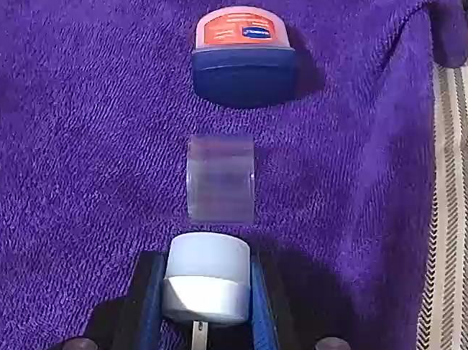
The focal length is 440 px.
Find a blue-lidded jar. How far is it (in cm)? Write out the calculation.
Pixel: (244, 64)
Endpoints: (191, 58), (298, 58)
Span in pixels = 298 - 191 = 107 px
Physical span ≈ 3.6 cm
Distance = focal length * physical span / span in pixels = 440 * 3.6 / 107 = 14.8 cm
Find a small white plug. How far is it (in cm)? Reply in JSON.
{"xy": [205, 282], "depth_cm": 10.4}
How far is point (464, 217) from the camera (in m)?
0.138
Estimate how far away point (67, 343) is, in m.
0.079
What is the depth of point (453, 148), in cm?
15.2
